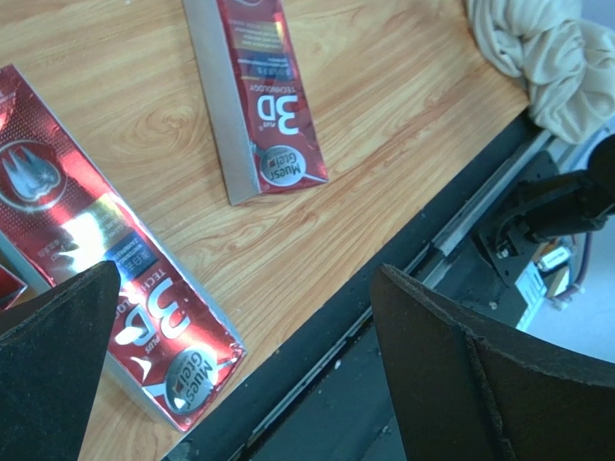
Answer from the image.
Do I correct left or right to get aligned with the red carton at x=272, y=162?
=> Right.
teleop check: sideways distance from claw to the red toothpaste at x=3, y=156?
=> 11.3 cm to the left.
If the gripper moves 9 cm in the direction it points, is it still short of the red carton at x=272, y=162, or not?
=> Yes.
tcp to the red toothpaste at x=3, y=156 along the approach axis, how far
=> About 7.5 cm.
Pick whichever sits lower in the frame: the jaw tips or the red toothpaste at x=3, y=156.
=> The jaw tips.
